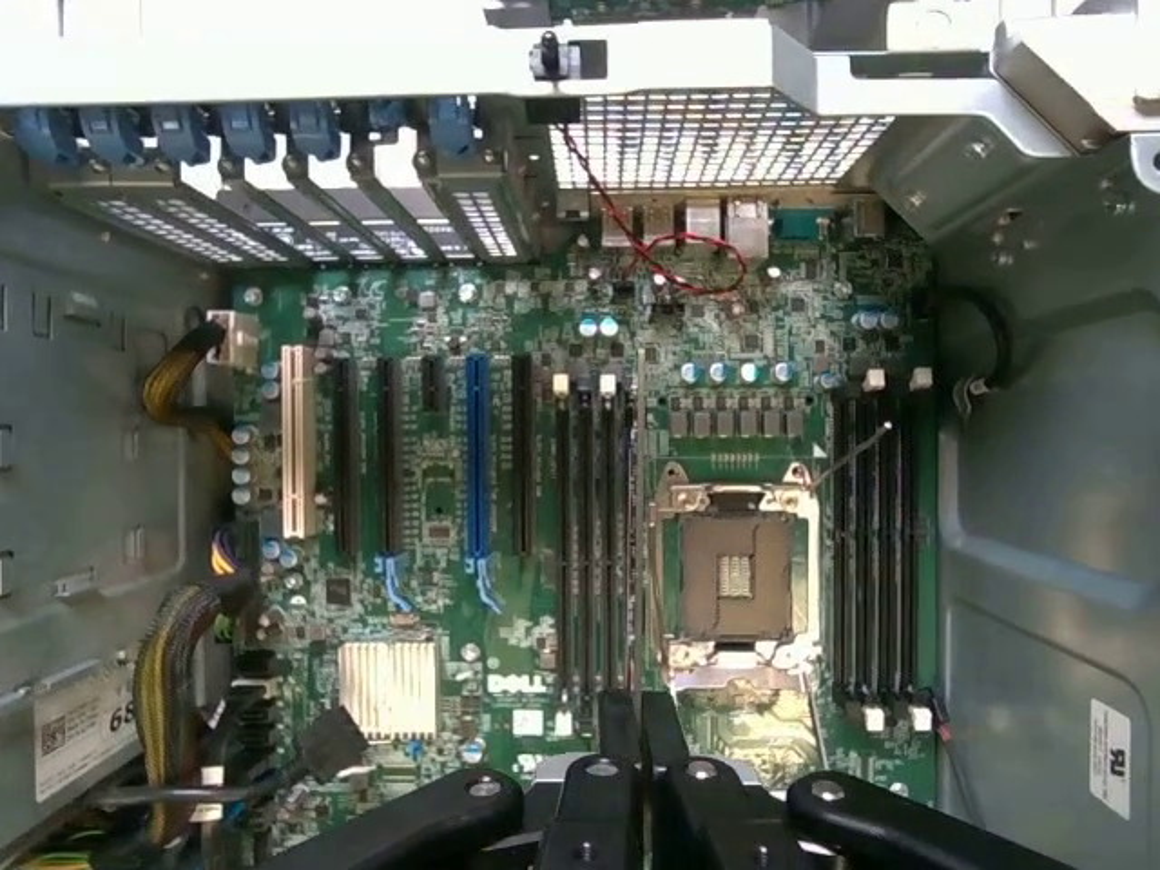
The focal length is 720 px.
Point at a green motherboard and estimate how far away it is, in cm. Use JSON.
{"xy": [562, 461], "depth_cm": 32.6}
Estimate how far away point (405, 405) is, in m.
0.331
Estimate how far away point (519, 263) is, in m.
0.329
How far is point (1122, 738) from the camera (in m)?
0.208
